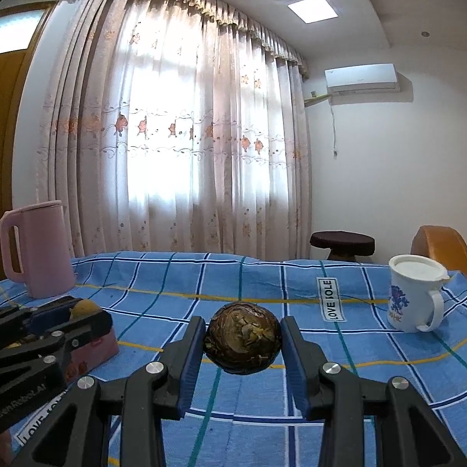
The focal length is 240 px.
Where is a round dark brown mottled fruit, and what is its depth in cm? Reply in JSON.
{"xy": [243, 343], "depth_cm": 10.4}
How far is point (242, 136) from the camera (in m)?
1.65
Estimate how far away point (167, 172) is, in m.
1.29
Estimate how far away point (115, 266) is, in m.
0.50
